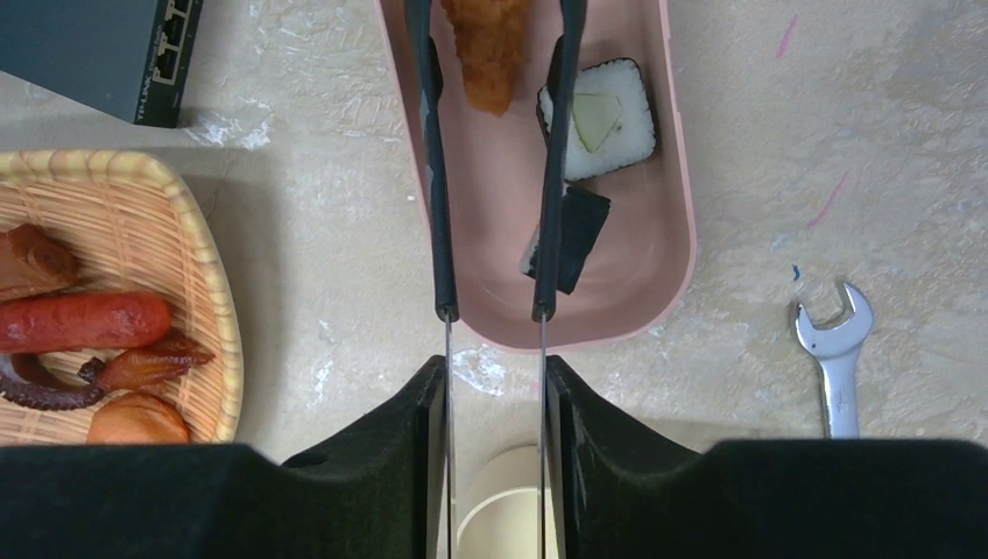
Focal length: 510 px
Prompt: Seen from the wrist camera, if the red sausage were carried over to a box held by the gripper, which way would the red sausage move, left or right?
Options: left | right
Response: right

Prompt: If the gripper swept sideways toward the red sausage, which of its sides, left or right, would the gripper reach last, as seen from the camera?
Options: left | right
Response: left

